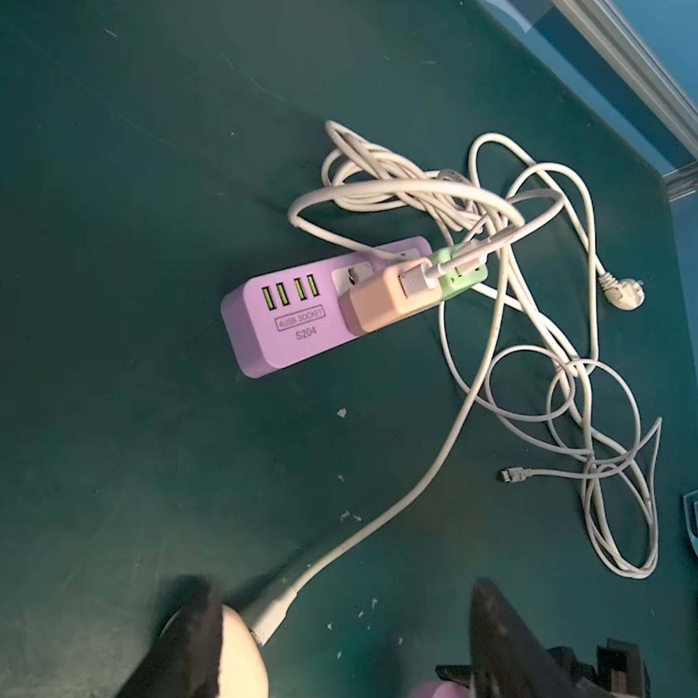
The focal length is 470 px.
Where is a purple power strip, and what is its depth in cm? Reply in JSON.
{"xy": [282, 315], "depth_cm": 25.4}
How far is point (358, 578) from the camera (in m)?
0.28
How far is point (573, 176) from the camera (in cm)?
50.6
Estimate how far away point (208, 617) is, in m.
0.08
